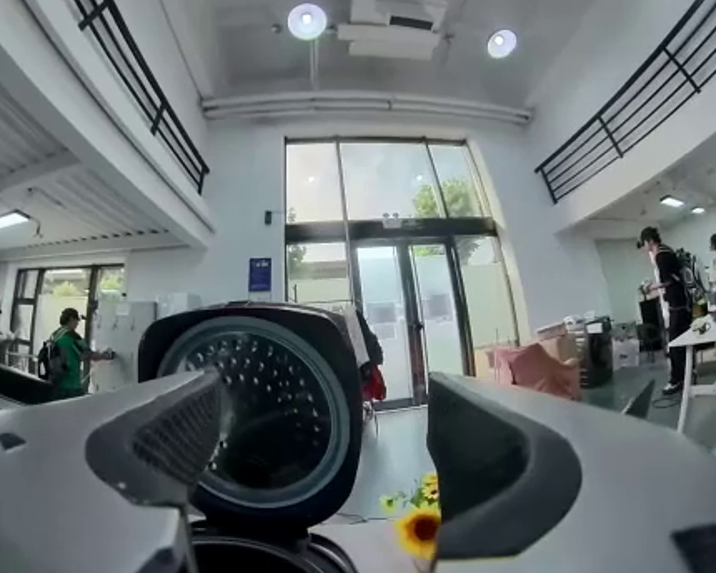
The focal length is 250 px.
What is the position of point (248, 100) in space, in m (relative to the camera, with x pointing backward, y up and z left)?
(-3.035, 2.868, 1.628)

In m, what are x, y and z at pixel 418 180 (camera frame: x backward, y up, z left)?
(-4.002, 1.748, -1.056)

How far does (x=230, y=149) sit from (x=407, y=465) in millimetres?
4609

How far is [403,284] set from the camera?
362.8 cm

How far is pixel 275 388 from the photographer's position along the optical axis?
257 mm

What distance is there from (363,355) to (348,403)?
2.594m

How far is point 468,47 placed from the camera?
3228 mm

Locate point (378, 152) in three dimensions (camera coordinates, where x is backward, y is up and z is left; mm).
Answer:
(-3998, 2293, -408)

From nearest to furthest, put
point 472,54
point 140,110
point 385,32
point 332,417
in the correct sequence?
point 332,417 < point 140,110 < point 385,32 < point 472,54

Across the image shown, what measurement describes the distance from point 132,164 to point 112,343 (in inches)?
86.11

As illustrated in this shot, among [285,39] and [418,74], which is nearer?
[285,39]

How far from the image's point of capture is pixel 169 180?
1.863 metres

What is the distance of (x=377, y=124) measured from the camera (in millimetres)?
3743

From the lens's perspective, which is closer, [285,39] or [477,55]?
[285,39]

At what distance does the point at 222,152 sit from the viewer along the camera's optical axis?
3.268 meters

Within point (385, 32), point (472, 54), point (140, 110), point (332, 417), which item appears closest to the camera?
point (332, 417)

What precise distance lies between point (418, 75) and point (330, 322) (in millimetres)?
5494

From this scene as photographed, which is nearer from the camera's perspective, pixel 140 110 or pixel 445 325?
pixel 140 110

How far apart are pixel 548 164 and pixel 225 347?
5.555 meters

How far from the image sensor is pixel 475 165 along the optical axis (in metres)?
4.194

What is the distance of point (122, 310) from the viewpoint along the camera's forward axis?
88.91 inches

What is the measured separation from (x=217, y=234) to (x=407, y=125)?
3.588 m

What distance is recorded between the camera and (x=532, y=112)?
3.791 meters
